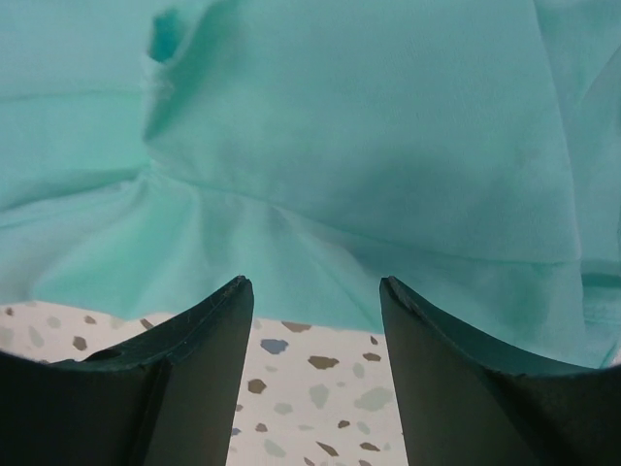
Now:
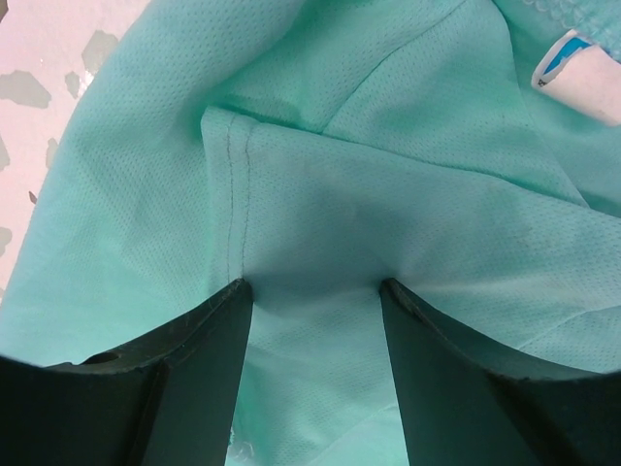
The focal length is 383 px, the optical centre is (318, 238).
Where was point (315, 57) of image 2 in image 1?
out of view
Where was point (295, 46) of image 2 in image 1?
out of view
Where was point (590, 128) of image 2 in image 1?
out of view
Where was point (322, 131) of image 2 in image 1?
out of view
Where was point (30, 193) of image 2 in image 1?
out of view
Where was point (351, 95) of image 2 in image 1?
out of view
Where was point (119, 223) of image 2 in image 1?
out of view
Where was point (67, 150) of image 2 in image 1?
out of view
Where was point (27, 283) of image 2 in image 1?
out of view
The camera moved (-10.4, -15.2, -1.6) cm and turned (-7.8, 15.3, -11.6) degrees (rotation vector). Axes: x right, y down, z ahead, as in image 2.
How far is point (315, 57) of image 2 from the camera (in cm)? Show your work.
Same point in image 1: out of view, so can't triangulate
Depth ≈ 11.0 cm
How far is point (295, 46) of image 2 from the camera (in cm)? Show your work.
Same point in image 1: out of view, so can't triangulate
Depth ≈ 11.0 cm
